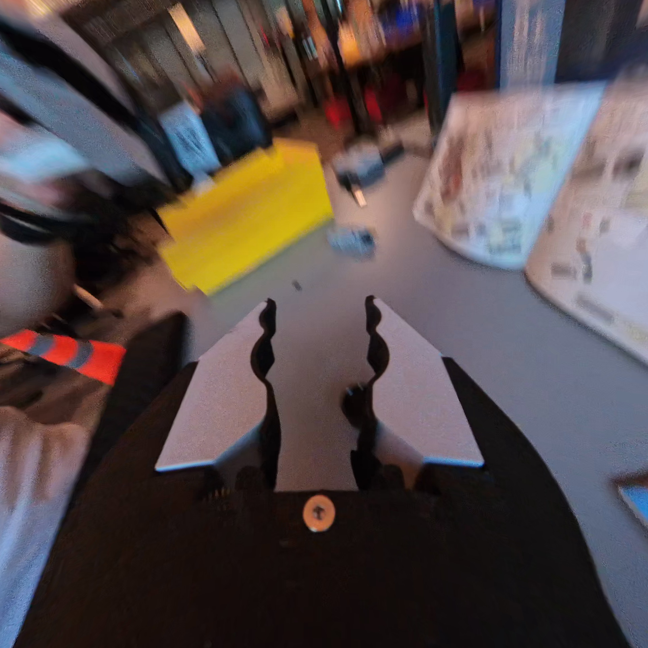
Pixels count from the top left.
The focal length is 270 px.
From the lens, the surface at (333, 425) is about 22.5 centimeters away.
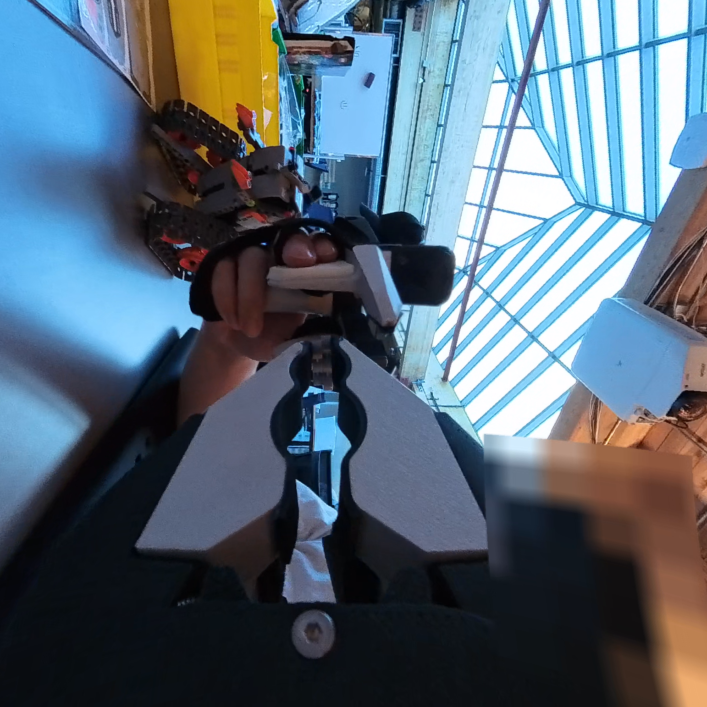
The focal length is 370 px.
From the lens, the surface at (98, 443) is about 27.3 centimeters away.
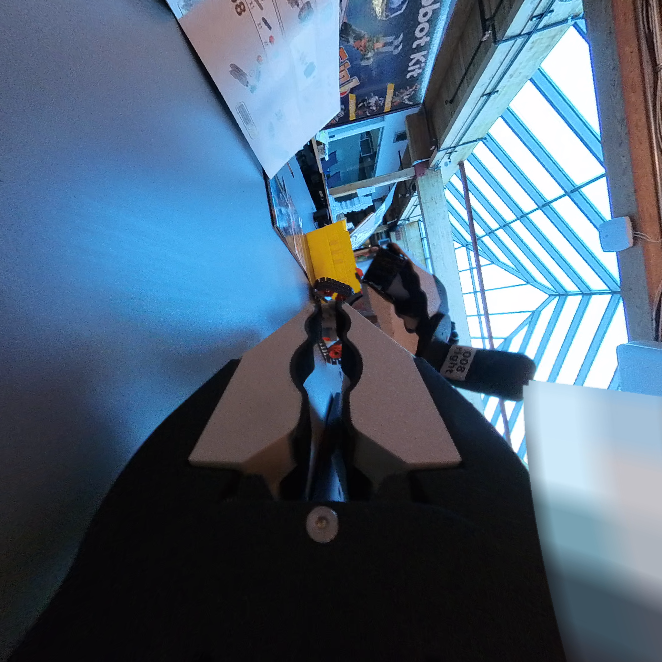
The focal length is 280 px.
From the lens, the surface at (146, 412) is about 9.9 centimeters away.
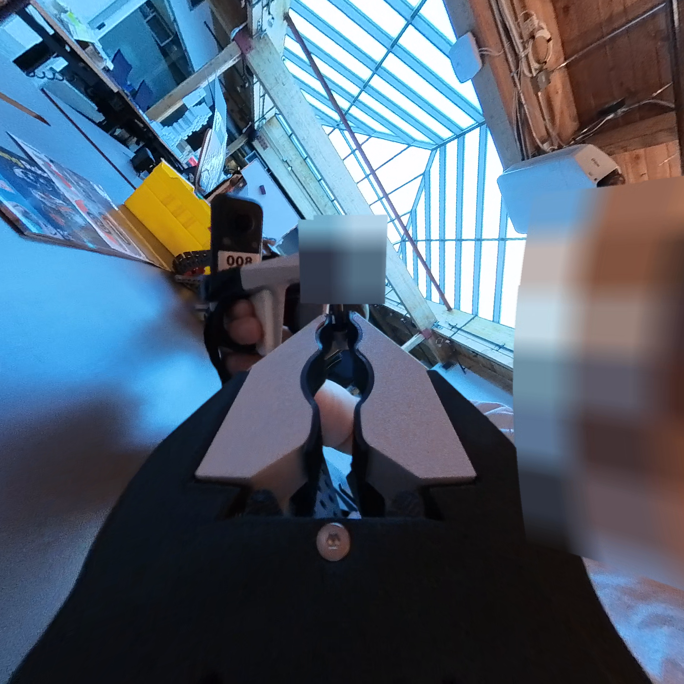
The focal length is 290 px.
From the lens, the surface at (609, 78) is about 201.7 centimeters away.
